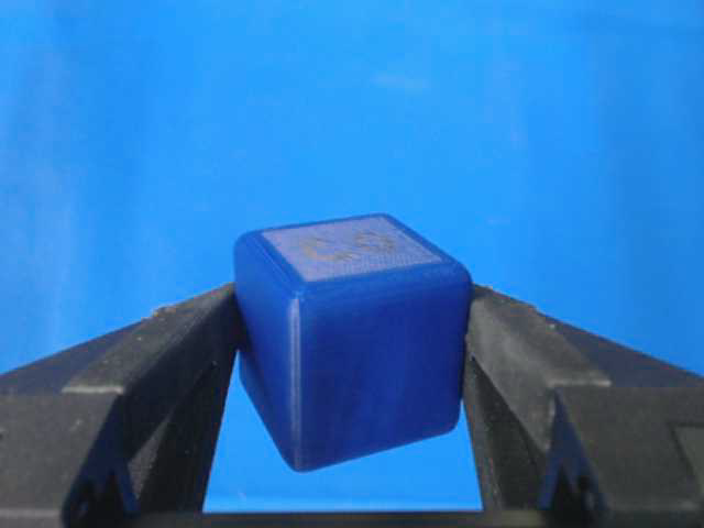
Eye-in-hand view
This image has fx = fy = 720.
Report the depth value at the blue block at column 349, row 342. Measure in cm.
13.3 centimeters
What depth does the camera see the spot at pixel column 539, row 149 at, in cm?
39.6 centimeters
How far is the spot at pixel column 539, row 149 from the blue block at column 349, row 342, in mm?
296 millimeters
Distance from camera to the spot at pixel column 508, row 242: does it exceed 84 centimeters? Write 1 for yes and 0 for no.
0
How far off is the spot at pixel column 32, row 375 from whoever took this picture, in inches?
3.8 inches
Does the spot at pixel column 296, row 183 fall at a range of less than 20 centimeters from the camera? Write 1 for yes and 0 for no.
0
